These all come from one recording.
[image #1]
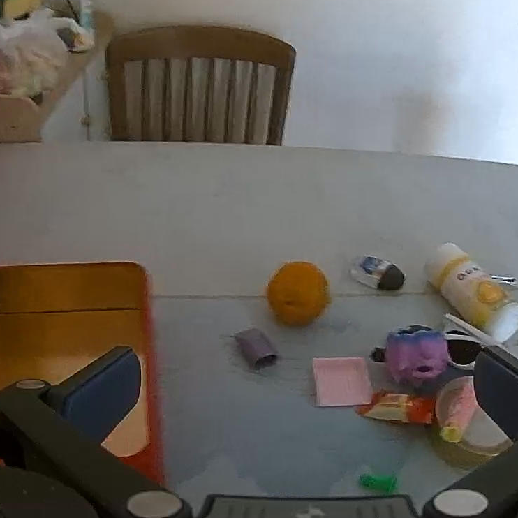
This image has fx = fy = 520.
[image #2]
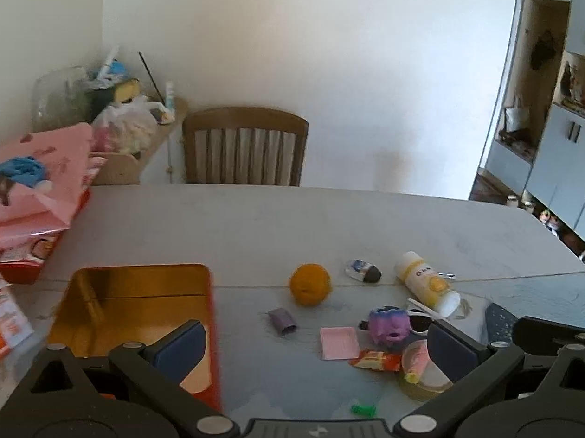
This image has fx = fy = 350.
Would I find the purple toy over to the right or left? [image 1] right
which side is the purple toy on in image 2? right
